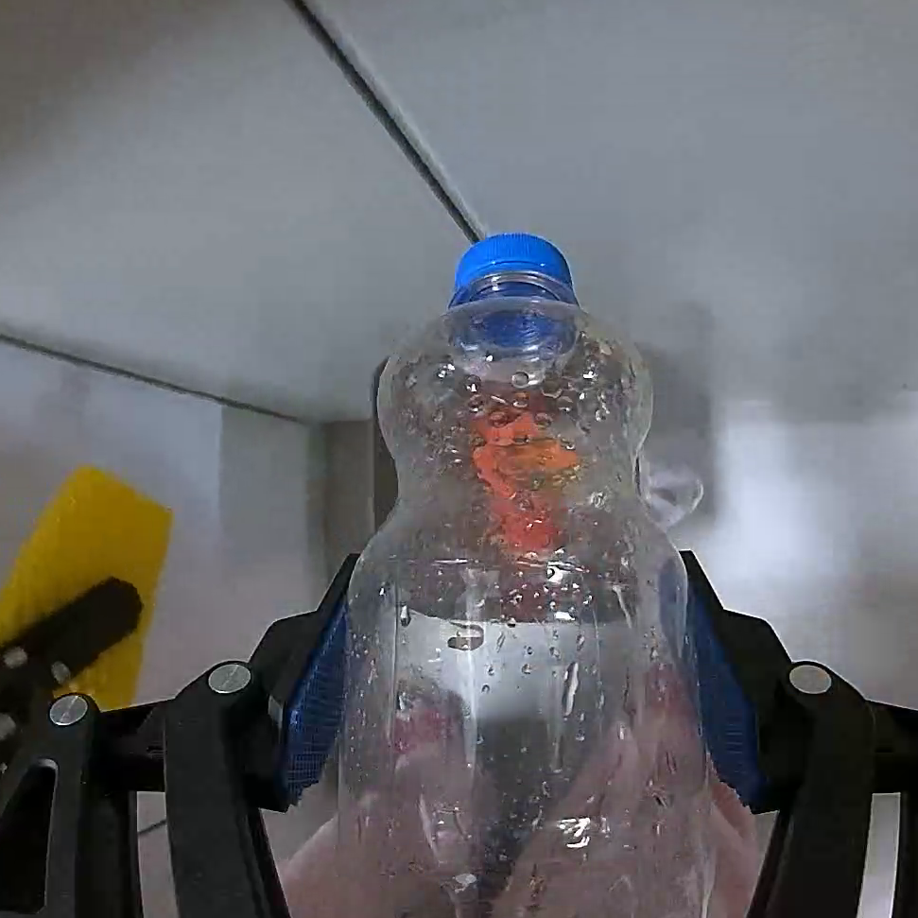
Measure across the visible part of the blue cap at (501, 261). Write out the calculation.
True size ~ 2.5 cm
Opposite edges: (458, 263), (564, 259)
Apparent size = sqrt((564 - 458)**2 + (263 - 259)**2) = 106 px
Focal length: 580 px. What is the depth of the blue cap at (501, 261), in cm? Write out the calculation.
Distance from the camera = focal length * true size / apparent size = 580 * 2.5 / 106 = 13.7 cm
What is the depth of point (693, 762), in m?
0.077
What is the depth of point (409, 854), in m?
0.065
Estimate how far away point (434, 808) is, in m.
0.068
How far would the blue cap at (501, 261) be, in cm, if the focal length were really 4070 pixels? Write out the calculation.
Distance from the camera = focal length * true size / apparent size = 4070 * 2.5 / 106 = 96.0 cm
